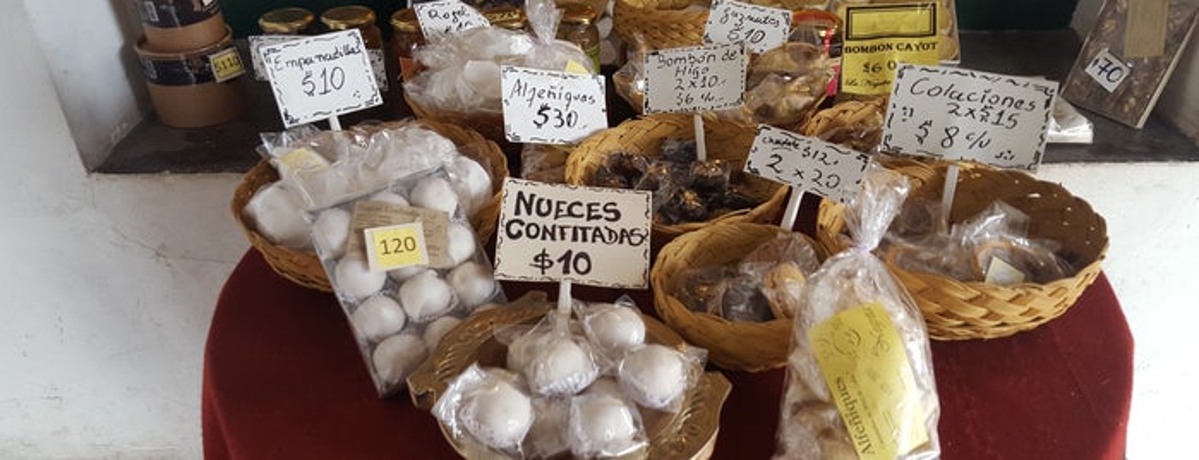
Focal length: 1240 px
Operator: The wicker basket near column 985, row 297: how long?
Robot: 9.1 in
Operator: I'm curious how wide the white candy ball near column 498, row 414 is.
Robot: 1.8 in
Operator: how long the white cardboard sign near column 970, row 115 is?
Robot: 5.5 in
Operator: Compute the norm of the vector from the glass jar with lid near column 405, row 40 to the white candy ball near column 498, row 414.
Robot: 25.5 in
